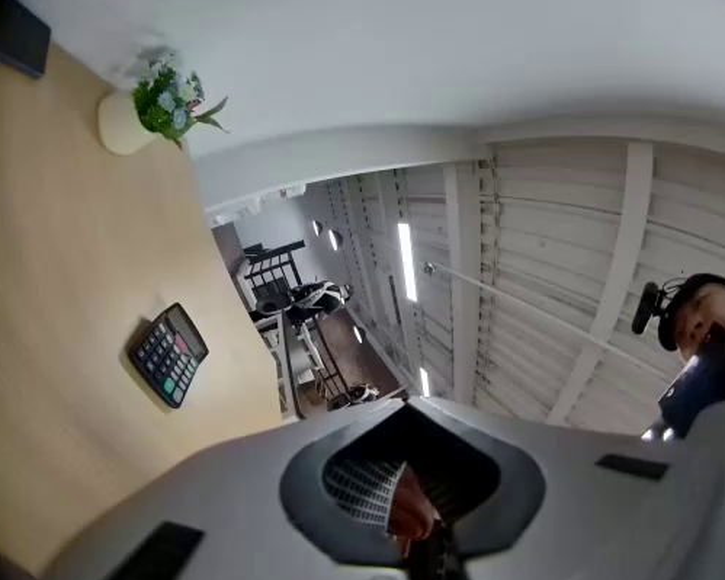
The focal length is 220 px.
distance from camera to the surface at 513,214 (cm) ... 184.2
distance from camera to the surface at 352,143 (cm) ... 127.9
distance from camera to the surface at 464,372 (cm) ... 338.7
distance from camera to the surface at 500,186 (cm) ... 185.8
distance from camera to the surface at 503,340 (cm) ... 256.5
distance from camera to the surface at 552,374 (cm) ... 191.3
